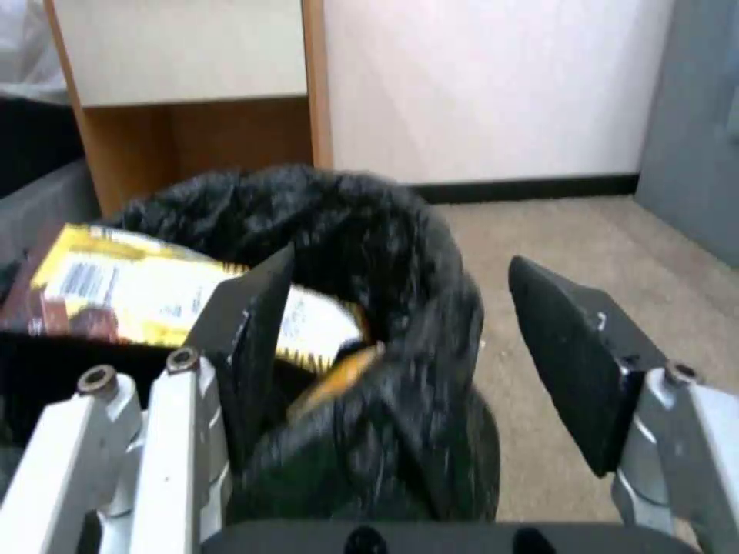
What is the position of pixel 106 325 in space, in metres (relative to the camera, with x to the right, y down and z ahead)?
(-0.143, 0.020, 0.205)

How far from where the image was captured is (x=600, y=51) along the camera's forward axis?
896mm

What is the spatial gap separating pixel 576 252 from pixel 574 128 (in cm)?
30.2

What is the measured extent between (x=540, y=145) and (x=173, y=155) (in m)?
0.902

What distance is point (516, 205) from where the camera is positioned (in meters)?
0.976

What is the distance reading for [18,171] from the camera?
1.902 feet

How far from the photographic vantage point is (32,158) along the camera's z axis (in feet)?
1.979

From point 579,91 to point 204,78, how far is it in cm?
86.0

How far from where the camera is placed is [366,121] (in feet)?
3.039

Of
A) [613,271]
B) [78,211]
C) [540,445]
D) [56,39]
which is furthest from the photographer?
[613,271]

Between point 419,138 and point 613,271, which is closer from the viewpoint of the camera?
point 613,271

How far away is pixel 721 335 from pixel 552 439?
37.7cm

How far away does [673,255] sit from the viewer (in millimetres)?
788

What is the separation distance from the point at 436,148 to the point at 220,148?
1.733ft

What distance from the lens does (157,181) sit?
2.603 ft

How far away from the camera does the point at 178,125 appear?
86.5 cm

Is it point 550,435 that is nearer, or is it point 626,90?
point 550,435

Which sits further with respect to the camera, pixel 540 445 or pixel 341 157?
pixel 341 157

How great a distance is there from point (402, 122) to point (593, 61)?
476 millimetres

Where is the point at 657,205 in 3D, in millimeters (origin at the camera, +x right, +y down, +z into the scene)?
(716, -135, 917)

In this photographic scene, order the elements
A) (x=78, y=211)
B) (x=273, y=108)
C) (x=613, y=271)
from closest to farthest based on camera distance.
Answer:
(x=78, y=211) < (x=613, y=271) < (x=273, y=108)

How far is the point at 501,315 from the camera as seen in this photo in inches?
25.45

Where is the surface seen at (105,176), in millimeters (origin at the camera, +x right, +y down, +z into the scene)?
(-441, -129, 630)
